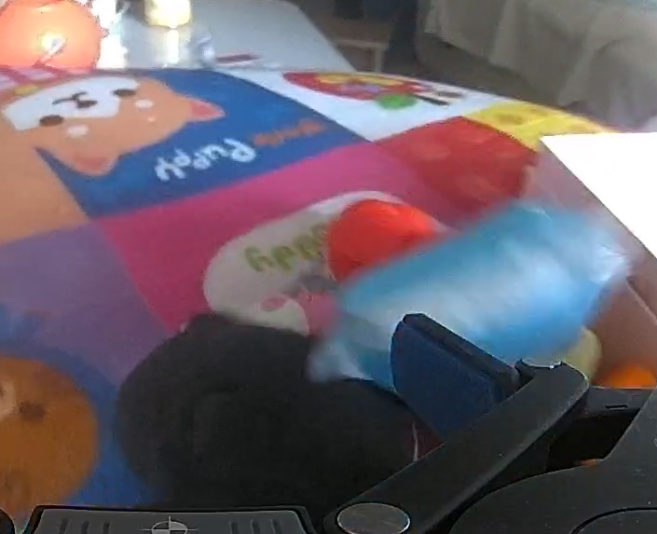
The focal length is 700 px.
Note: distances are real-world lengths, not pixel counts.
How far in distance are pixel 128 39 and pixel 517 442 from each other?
107.7 centimetres

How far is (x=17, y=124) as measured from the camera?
1.305 feet

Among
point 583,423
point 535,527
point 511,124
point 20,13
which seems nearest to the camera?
point 535,527

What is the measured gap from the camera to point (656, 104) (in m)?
0.963

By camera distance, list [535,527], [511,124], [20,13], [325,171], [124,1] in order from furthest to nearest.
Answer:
[124,1] > [20,13] > [511,124] > [325,171] > [535,527]

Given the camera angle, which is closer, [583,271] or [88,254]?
[583,271]

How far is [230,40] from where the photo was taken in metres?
1.049

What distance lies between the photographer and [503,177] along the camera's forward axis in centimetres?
41.7

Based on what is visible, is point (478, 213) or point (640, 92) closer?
point (478, 213)

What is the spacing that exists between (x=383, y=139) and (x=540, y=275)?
24.2cm

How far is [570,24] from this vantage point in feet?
3.899

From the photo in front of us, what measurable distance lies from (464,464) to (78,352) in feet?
0.730

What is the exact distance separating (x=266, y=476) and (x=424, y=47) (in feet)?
6.176

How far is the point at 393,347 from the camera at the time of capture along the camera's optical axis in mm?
137

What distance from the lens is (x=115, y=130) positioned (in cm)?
40.7

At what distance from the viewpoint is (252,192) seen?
381 millimetres

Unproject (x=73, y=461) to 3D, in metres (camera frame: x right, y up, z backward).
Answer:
(-0.085, -0.071, -0.226)

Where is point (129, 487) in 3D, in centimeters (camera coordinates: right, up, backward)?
(-6.4, -7.7, -22.3)

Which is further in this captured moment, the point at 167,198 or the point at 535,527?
the point at 167,198

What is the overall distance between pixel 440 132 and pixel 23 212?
0.273m

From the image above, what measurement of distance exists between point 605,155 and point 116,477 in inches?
10.59

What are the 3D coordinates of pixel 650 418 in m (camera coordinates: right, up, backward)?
(0.044, -0.021, -0.086)

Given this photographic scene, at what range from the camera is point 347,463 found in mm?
178
